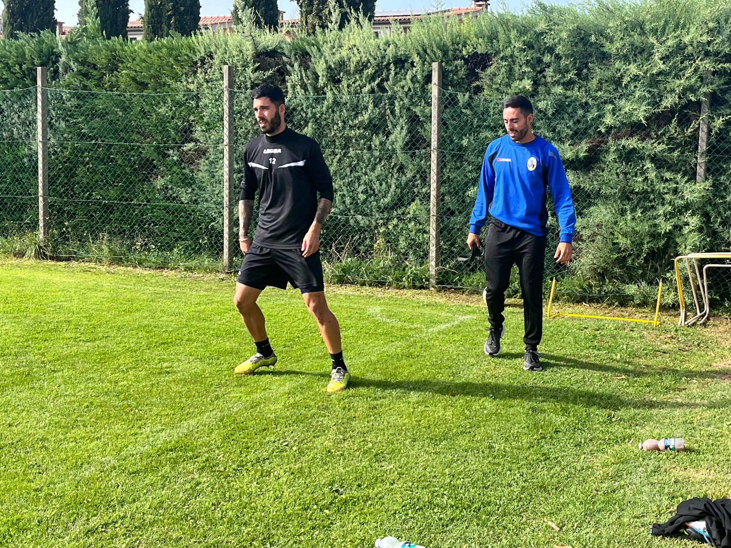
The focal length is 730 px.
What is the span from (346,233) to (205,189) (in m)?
2.13

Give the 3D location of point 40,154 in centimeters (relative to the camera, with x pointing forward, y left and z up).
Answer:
(1031, 462, 170)

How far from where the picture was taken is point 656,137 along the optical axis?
301 inches

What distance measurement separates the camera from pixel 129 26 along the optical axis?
3388cm

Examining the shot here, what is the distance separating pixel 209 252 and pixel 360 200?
92.1 inches

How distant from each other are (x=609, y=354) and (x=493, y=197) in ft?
5.38

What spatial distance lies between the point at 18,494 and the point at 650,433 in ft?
10.8

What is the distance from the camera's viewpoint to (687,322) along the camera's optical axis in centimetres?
696

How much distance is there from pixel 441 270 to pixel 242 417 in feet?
15.4

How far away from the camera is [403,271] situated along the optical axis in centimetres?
880

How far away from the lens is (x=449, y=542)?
9.65 ft

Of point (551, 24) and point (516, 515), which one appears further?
point (551, 24)

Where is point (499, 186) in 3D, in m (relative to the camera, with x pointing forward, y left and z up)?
(5.49, -1.01, 0.66)

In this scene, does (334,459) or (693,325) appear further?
(693,325)

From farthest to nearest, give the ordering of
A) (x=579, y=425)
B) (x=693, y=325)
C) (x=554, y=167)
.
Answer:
(x=693, y=325) > (x=554, y=167) > (x=579, y=425)

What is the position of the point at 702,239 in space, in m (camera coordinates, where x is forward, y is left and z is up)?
(7.40, -3.43, 0.35)

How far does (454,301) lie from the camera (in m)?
8.08

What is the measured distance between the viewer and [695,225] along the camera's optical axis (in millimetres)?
7355

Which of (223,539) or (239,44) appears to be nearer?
(223,539)

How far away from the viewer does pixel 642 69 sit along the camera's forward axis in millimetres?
7559

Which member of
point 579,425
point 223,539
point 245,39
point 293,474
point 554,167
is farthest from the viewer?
point 245,39

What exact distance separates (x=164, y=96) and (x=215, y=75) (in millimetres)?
807

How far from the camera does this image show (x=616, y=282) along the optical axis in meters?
7.80
